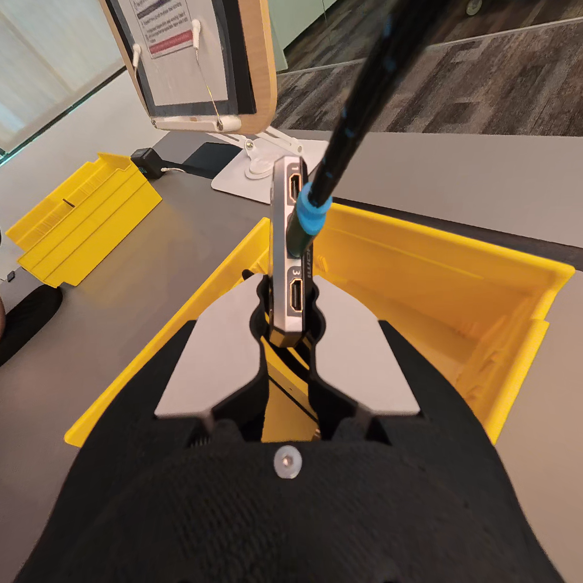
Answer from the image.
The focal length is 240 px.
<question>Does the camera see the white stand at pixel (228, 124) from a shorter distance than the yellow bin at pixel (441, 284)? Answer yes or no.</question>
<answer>no</answer>
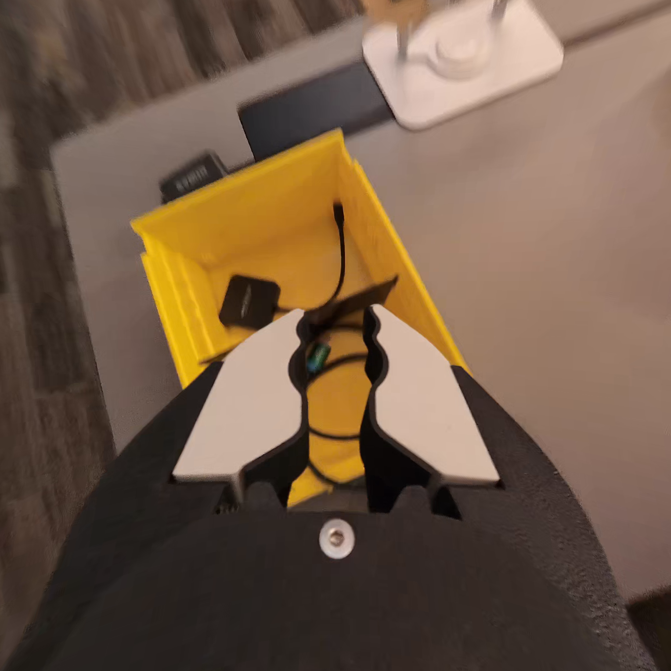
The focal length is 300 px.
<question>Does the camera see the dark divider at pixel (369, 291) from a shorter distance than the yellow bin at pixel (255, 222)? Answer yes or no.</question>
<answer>yes</answer>
